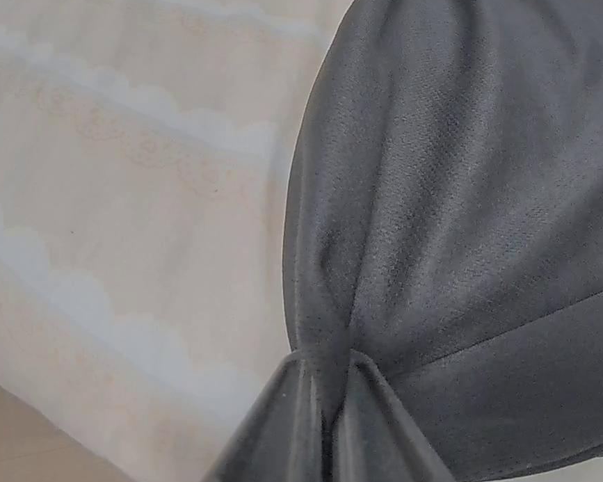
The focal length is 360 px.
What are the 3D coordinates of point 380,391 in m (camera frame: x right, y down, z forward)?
(0.016, 0.032, 0.075)

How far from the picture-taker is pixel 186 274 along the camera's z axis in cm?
11.0

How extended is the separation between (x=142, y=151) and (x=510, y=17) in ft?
0.731

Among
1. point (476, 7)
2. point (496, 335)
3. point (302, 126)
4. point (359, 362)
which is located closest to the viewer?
point (359, 362)

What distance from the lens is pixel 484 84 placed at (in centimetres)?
14.1

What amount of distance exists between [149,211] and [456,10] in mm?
196

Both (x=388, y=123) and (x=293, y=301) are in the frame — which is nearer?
(x=293, y=301)

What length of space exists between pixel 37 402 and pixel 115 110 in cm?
11.3

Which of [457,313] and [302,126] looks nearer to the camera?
[457,313]

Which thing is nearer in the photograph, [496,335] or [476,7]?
[496,335]

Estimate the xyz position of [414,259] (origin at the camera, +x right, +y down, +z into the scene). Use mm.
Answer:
(35, 6, 111)

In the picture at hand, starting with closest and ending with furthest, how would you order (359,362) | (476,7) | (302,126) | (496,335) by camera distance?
(359,362) → (496,335) → (302,126) → (476,7)

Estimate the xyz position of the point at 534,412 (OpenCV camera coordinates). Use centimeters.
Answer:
(7.1, 5.7, 9.7)

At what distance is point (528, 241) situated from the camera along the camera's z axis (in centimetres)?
11.1

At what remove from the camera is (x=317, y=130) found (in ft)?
0.406

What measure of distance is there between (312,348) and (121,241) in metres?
0.071

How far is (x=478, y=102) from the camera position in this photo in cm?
13.6

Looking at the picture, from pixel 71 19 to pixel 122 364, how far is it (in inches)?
7.39

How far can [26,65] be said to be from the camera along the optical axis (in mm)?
145

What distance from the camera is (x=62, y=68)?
14.4cm

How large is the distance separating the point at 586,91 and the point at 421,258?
151 millimetres

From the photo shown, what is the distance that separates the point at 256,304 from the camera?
0.355 feet

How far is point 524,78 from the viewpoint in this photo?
14.8 centimetres
